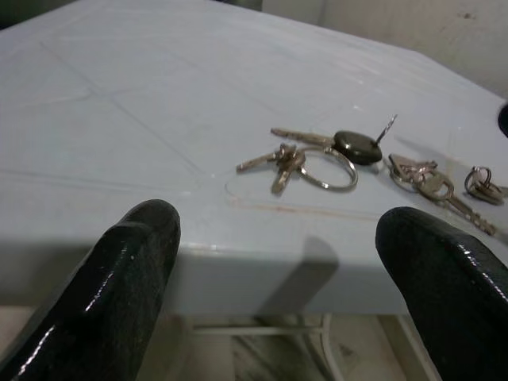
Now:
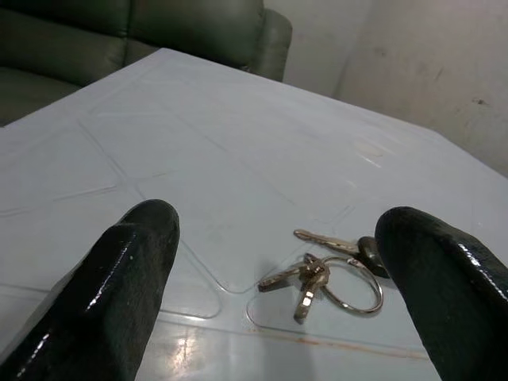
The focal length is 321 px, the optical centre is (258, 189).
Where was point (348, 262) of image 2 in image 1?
[324, 151]
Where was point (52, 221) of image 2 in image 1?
[27, 123]
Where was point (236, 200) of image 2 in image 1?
[212, 106]
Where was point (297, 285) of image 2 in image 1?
[274, 169]
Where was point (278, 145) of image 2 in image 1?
[255, 63]
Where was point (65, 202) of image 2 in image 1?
[37, 108]
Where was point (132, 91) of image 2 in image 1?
[96, 18]
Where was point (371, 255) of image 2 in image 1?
[347, 146]
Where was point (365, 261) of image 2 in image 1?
[341, 150]
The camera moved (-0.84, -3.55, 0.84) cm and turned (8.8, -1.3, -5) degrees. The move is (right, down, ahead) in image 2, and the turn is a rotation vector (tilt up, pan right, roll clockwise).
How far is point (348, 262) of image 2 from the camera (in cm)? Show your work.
Match in image 1: (324, 151)
Lens distortion: small
With the camera's turn undone = (324, 151) rotated by (-8.8, 1.3, 5) degrees = (332, 207)
Parallax in y = 207 - 262 = -55 px
Pixels from centre = 207 - 189 = 18 px
Depth = (focal length * move down - pixels from centre * move ahead) / parallax = (321 * (-3.55) - 18 * 0.84) / (-55) = (-1139.55 - 15.12) / (-55) = -1154.67 / (-55) = 21.0 cm
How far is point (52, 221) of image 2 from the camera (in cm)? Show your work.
Match in image 1: (27, 123)
Lens distortion: small
With the camera's turn undone = (27, 123) rotated by (-8.8, 1.3, 5) degrees = (47, 155)
Parallax in y = 155 - 221 = -66 px
Pixels from centre = 155 - 189 = -34 px
Depth = (focal length * move down - pixels from centre * move ahead) / parallax = (321 * (-3.55) - (-34) * 0.84) / (-66) = (-1139.55 - (-28.56)) / (-66) = -1110.99 / (-66) = 16.8 cm
